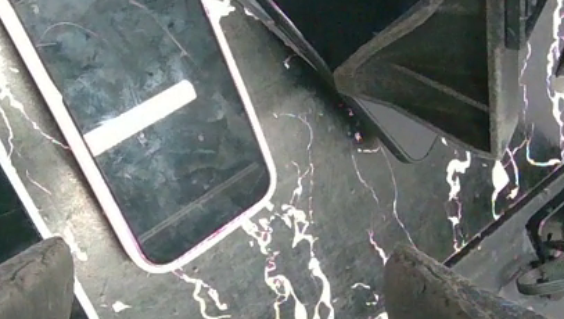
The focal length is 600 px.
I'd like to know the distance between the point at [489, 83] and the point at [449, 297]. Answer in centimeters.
Roughly 11.9 centimeters.
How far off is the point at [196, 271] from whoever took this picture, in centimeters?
Looks like 26.8 centimeters.
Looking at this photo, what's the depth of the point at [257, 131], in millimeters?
That's 264 millimeters.
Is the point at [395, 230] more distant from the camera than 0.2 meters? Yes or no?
yes
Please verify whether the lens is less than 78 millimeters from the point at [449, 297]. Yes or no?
no
